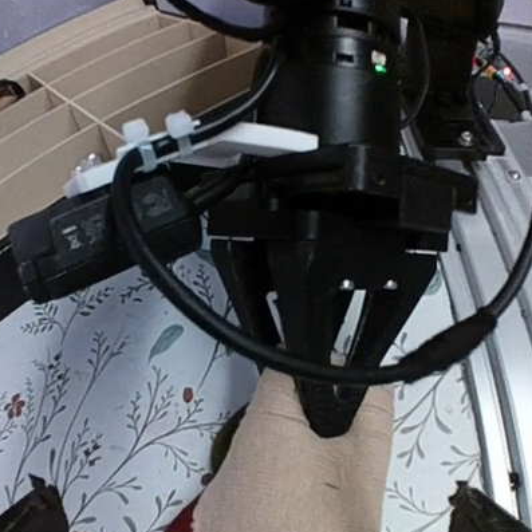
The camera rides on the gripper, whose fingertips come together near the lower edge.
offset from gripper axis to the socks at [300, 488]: right 1.5 cm, then down 3.3 cm
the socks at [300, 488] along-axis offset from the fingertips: 3.6 cm
